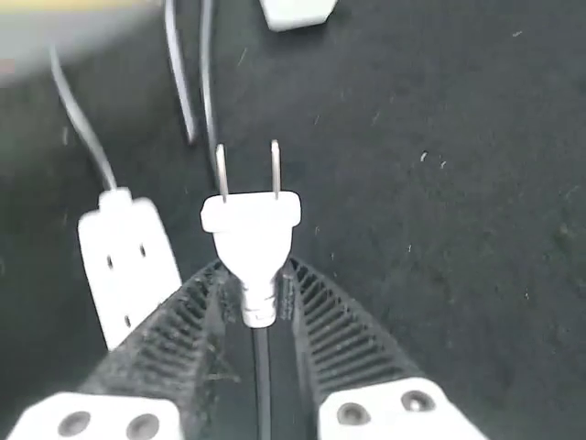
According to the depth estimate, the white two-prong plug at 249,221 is 108 mm from the camera.
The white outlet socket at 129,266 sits 152 mm from the camera.
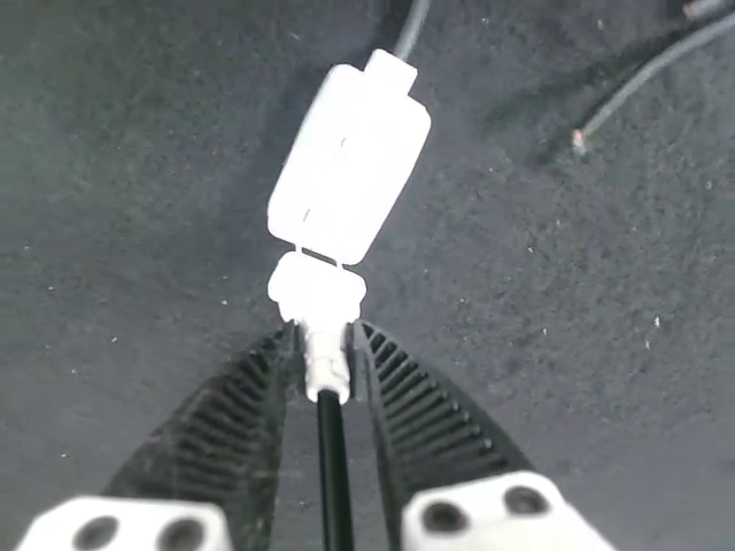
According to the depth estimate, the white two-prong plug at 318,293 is 139 mm from the camera.
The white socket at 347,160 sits 143 mm from the camera.
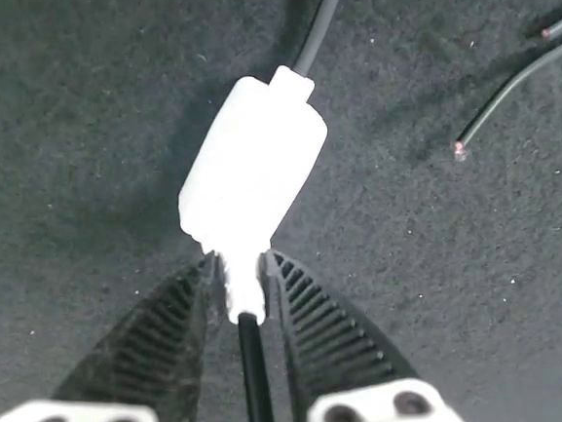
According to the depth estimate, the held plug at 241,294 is 121 mm from the camera.
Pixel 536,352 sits 235 mm from the camera.
